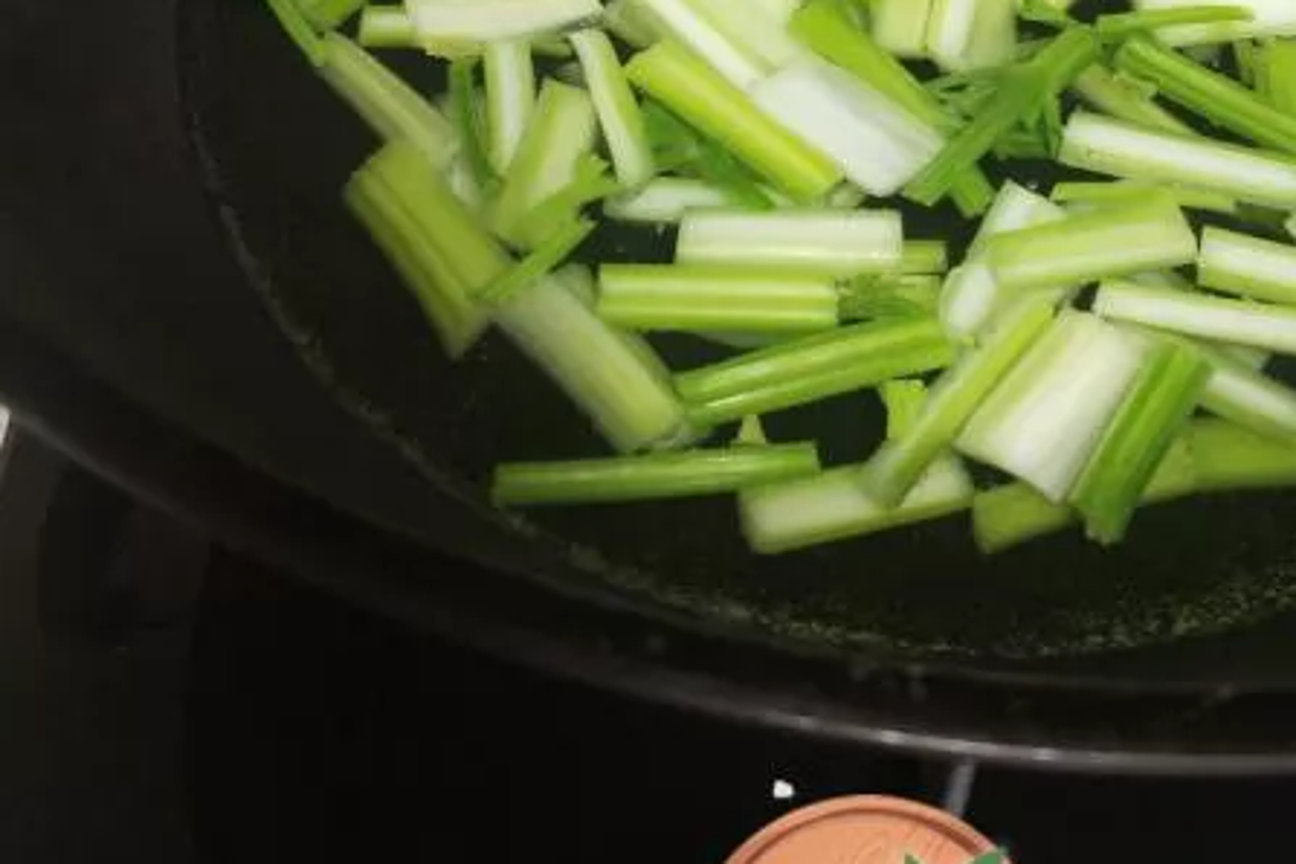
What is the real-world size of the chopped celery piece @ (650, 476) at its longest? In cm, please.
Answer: 4.9
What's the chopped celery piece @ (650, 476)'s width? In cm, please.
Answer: 0.6
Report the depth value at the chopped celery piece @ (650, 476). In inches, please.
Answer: 16.5
